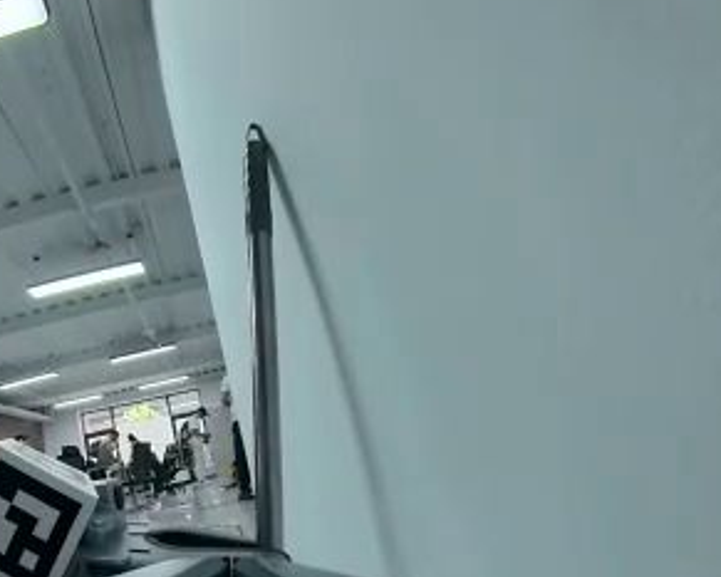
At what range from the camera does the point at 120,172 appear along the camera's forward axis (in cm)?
270.7

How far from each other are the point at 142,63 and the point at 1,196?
1.637 metres

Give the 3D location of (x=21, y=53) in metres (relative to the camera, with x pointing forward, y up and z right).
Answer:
(1.518, 1.551, -1.836)

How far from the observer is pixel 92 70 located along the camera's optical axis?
6.253 feet

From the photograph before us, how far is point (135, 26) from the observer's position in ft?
6.025

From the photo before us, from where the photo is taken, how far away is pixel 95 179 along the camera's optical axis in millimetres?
2619

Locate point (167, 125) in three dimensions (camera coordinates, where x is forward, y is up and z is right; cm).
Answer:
(257.8, 132.1, -138.6)

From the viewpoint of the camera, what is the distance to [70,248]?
3.034m

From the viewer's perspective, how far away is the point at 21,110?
178.2cm

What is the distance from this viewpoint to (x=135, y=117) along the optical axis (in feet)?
7.786

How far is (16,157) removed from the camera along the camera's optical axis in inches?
79.33

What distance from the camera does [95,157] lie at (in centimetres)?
244.7

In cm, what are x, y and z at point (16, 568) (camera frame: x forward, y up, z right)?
(9.3, -12.8, -15.2)
